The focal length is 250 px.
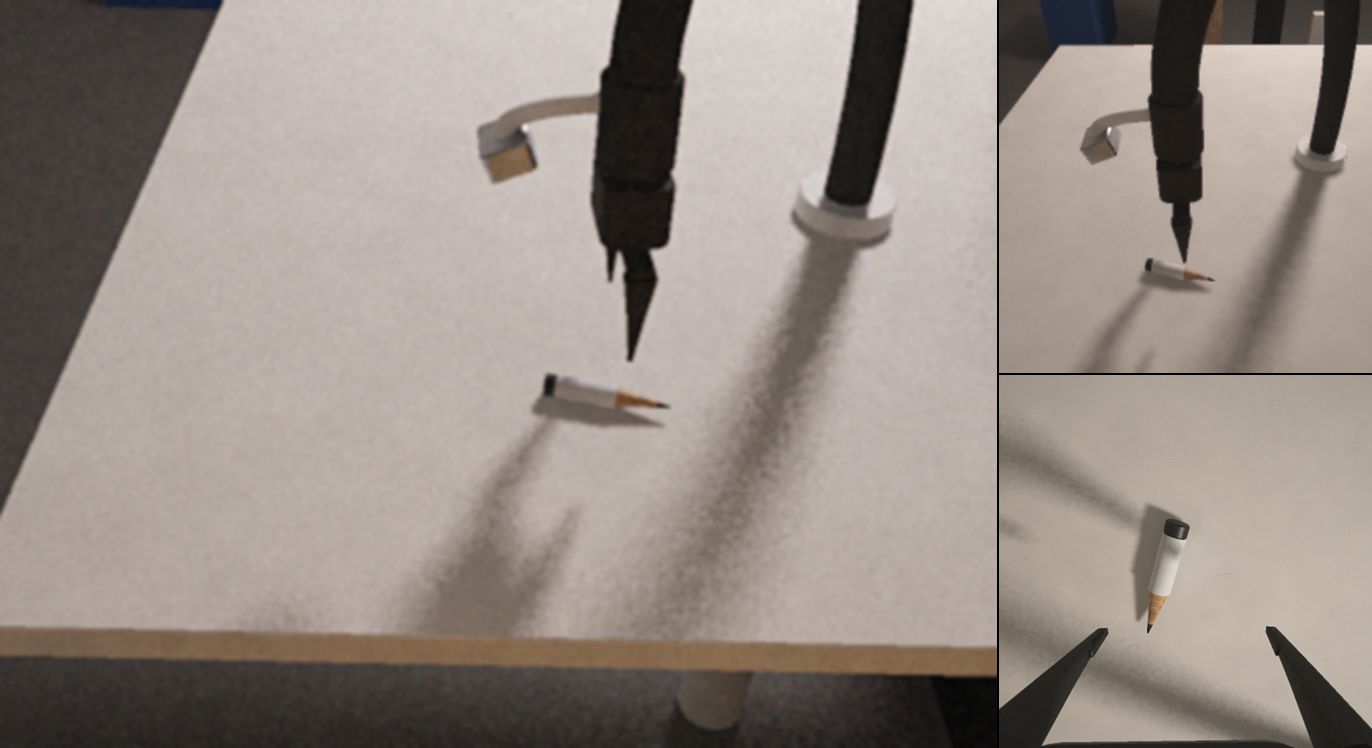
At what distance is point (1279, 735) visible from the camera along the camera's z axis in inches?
9.58

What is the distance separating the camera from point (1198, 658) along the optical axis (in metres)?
0.222

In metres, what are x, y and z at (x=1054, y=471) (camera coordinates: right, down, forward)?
(-0.089, -0.061, 0.184)

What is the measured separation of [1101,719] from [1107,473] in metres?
0.241

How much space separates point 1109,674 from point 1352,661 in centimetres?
22.7

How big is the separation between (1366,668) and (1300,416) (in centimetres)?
21.8

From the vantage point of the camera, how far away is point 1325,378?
151mm

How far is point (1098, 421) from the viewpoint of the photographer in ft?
0.563

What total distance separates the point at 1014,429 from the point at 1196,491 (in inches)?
4.95

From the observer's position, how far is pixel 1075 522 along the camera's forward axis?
0.194 m

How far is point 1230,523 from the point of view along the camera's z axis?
18.2 centimetres

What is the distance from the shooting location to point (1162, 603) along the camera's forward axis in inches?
7.63

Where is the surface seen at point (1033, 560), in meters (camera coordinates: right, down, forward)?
(-0.119, 0.000, 0.207)

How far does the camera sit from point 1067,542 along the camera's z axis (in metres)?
0.199

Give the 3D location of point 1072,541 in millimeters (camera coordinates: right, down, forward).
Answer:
(-85, -15, 199)

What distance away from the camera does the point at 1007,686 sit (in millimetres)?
252
